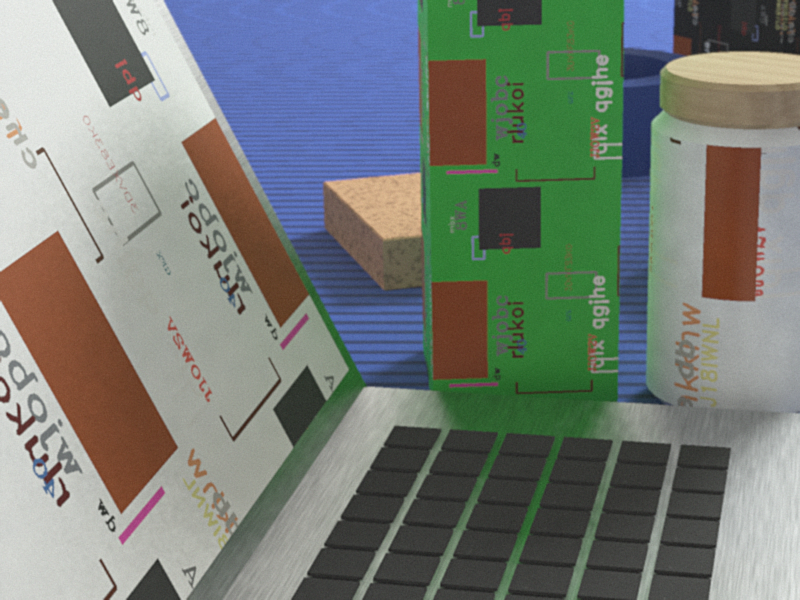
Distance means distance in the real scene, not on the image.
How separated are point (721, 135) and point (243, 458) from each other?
195 mm

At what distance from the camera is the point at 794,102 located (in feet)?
2.046

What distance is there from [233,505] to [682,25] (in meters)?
0.646

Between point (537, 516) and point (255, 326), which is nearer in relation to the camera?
point (537, 516)

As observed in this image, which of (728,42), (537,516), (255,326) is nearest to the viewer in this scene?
(537,516)

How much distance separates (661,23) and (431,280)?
2.630 feet

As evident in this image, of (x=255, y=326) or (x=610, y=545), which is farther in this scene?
(x=255, y=326)

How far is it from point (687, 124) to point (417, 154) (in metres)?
0.417

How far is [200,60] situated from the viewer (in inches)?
51.74

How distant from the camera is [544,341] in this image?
2.199 ft

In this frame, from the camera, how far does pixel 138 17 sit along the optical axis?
0.621 meters

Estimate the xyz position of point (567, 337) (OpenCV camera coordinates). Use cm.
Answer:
(5.9, 1.3, 67.0)

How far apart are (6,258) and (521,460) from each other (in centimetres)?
19.2

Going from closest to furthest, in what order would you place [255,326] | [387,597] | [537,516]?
[387,597], [537,516], [255,326]

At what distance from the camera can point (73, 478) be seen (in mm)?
474

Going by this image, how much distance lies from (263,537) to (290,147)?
21.02 inches

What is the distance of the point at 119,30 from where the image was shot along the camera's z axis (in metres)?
0.604

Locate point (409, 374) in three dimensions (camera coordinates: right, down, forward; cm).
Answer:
(0.4, 2.8, 71.7)

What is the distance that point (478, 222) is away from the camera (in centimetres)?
65.6

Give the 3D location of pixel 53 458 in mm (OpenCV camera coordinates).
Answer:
(-86, 39, 470)

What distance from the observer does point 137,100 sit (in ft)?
1.953

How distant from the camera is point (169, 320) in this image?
0.556 metres
